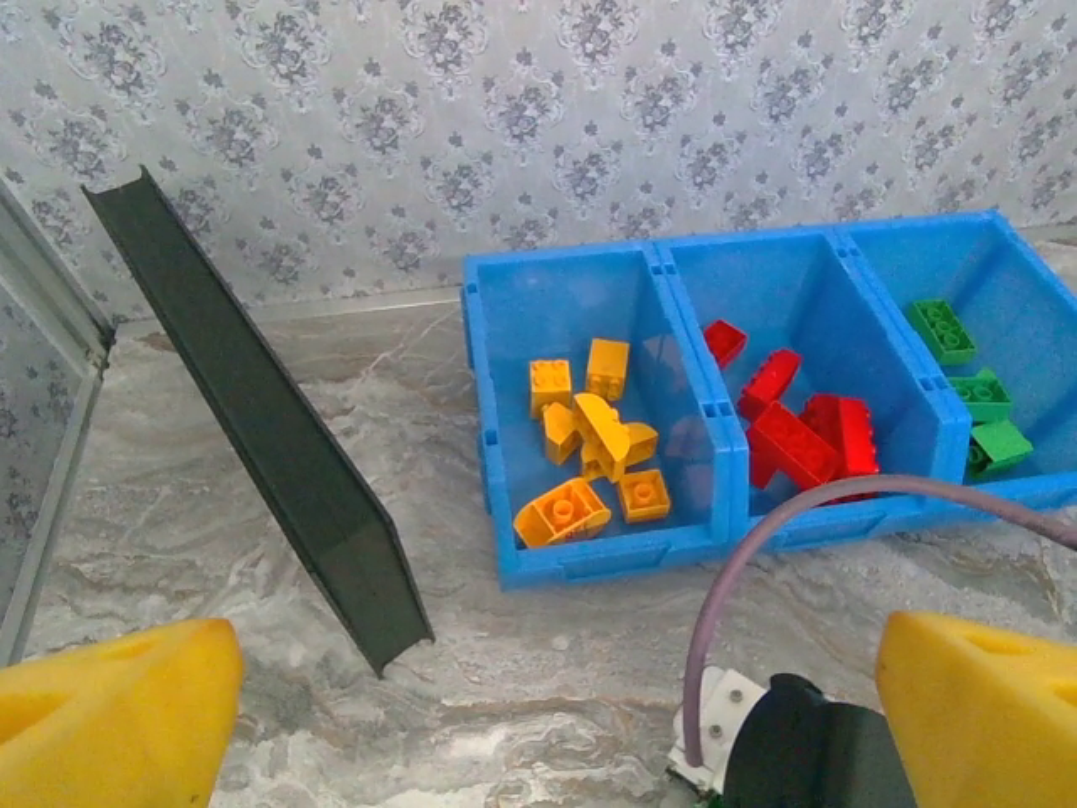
**Question:** From the camera's view, is the claim 'the green plastic block at (933, 318) is not right of the red lego at (771, 379)' mistaken?
**Answer:** Yes.

**Question:** If you're looking at the red lego at (771, 379) in the image and want to look at the green plastic block at (933, 318) next, which way do you shift your gaze, left or right?
**Answer:** Right.

